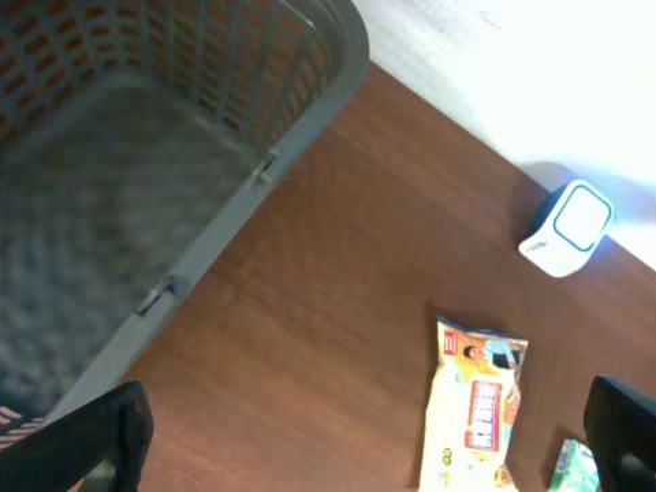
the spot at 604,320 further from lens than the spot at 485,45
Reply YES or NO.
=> YES
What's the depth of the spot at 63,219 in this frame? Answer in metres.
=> approximately 0.493 meters
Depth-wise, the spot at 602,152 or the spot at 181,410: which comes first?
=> the spot at 181,410
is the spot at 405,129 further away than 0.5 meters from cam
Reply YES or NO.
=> YES
